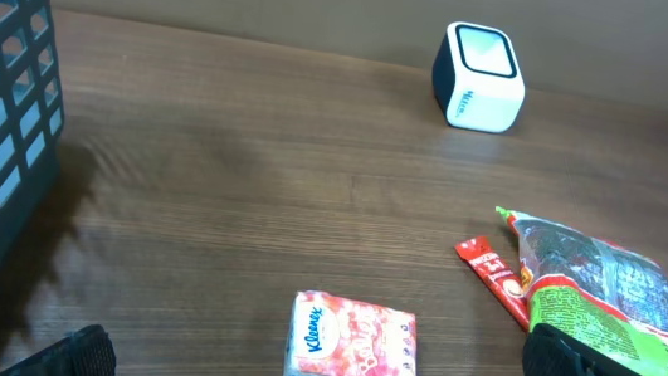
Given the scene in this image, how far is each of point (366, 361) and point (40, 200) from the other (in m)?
0.254

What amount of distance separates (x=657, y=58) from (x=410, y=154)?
1.591ft

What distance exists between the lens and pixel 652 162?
1.782 ft

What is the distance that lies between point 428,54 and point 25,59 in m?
0.512

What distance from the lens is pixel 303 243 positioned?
12.22 inches

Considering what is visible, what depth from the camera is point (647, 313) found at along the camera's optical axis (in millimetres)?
290

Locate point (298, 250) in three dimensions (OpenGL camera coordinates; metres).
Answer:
(-0.027, -0.047, -0.304)

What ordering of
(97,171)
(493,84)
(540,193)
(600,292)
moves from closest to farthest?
(600,292) < (97,171) < (540,193) < (493,84)

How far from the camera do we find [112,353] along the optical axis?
0.307 ft

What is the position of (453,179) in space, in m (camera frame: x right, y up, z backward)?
(0.121, 0.009, -0.418)

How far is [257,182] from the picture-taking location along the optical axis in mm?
352

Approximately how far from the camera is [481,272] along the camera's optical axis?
0.318m

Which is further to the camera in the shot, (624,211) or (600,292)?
(624,211)

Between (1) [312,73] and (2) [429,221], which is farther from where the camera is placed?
(1) [312,73]

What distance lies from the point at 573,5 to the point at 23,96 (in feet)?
2.121

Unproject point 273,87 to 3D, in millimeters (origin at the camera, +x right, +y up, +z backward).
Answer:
(-71, 118, -483)

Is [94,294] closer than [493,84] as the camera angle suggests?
Yes

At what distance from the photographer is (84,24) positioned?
509 mm

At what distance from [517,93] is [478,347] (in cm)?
32.1

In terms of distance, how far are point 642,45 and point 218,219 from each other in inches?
26.42

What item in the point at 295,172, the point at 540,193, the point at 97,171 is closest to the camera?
the point at 97,171

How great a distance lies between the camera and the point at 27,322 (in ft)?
0.724

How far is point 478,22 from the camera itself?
58.5cm
